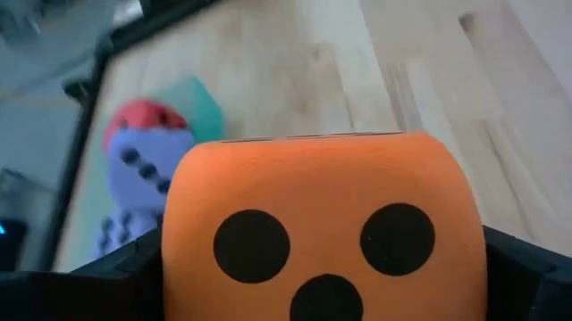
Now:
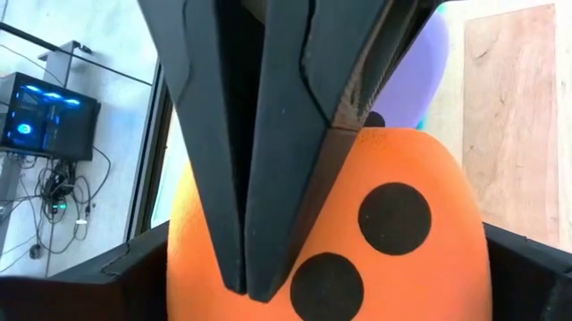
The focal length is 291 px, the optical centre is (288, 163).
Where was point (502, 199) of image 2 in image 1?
hidden
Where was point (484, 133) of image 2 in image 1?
hidden
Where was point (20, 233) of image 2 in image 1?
out of view
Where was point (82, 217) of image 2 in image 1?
out of view
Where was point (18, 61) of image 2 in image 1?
out of view
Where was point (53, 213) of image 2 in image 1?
out of view
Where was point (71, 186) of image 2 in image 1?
out of view
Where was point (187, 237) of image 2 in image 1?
moved
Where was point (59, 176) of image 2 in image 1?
out of view
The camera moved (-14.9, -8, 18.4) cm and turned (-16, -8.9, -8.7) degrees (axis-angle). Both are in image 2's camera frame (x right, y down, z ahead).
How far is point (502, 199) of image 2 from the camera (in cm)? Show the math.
Match in image 1: hidden, so can't triangulate
Depth ≈ 17.8 cm
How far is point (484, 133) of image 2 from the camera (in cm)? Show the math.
Match in image 1: hidden, so can't triangulate
Depth ≈ 18.9 cm
